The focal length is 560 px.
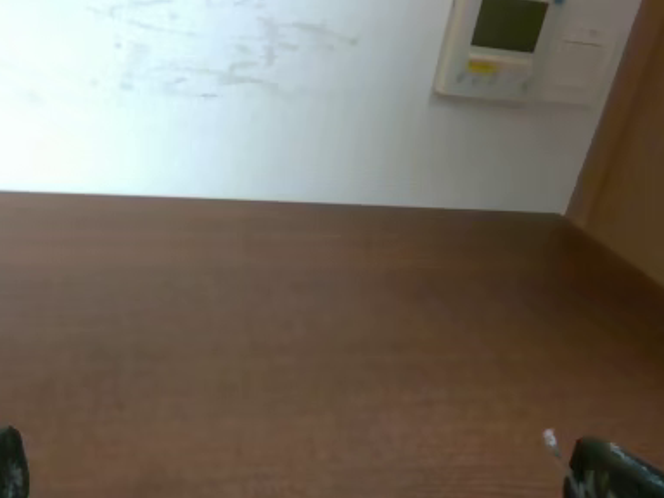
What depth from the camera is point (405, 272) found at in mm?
553

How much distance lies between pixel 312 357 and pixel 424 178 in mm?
353

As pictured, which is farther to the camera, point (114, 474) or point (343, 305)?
point (343, 305)

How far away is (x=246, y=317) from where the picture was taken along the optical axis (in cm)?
43.9

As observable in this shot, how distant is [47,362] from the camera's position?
35.3 cm

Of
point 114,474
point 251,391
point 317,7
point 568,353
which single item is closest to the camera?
point 114,474

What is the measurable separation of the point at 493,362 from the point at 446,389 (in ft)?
0.200

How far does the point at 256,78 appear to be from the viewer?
57.6cm

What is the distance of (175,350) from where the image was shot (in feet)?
1.270

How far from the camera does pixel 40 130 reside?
53.8 cm

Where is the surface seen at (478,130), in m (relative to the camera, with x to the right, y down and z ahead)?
(0.174, -0.142, 0.685)

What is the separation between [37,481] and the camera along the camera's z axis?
27.6cm

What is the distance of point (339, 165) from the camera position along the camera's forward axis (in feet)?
2.137

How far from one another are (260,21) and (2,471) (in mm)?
534

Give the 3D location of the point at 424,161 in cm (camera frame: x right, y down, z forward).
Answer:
(11.0, -10.5, 68.4)

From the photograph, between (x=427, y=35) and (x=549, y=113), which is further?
(x=549, y=113)

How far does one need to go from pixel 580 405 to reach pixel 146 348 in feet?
1.034

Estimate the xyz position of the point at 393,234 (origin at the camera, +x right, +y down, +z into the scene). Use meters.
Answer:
(0.067, -0.016, 0.629)

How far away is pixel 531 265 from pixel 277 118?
1.050 ft

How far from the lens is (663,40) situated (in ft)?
2.161

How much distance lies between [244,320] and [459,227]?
343 mm

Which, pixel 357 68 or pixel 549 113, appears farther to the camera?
pixel 549 113

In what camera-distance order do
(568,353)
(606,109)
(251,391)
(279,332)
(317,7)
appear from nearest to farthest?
1. (251,391)
2. (279,332)
3. (568,353)
4. (317,7)
5. (606,109)
